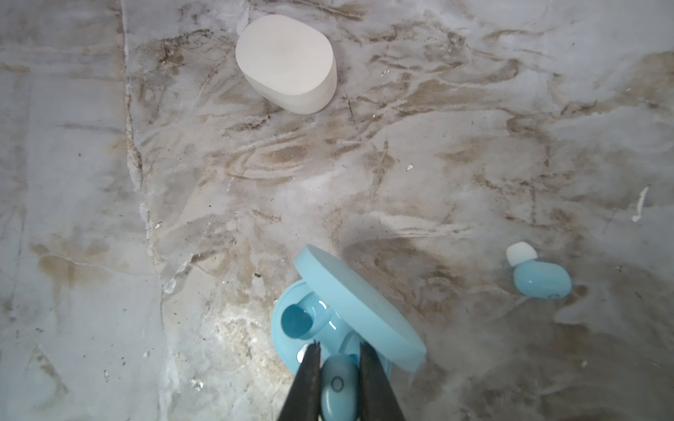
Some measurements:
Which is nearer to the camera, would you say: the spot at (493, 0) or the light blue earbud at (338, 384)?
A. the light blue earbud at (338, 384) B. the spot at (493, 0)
A. the light blue earbud at (338, 384)
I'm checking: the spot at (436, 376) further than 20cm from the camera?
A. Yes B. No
B. No
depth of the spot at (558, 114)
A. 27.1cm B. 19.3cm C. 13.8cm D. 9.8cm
C. 13.8cm
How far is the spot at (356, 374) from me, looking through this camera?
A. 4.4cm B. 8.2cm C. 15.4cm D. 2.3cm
B. 8.2cm
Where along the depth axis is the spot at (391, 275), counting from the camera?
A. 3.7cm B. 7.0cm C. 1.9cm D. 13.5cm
D. 13.5cm
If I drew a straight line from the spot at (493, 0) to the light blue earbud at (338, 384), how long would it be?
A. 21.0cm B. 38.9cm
A. 21.0cm
